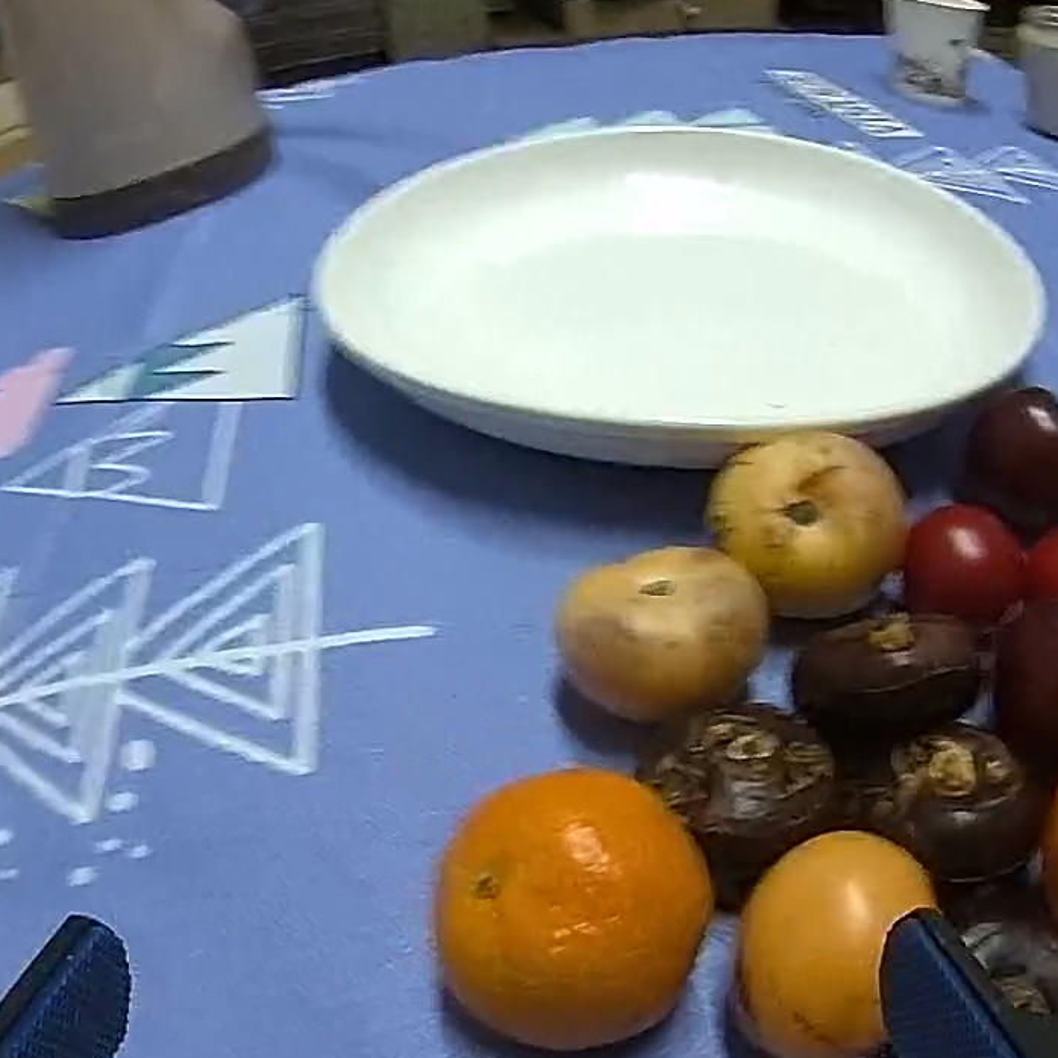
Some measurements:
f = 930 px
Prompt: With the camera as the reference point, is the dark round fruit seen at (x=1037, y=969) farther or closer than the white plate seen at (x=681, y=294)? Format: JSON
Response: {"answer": "closer"}

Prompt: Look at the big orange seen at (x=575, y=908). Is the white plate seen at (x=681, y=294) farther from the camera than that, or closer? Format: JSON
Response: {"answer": "farther"}

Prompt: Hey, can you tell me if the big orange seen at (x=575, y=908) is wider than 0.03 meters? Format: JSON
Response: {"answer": true}

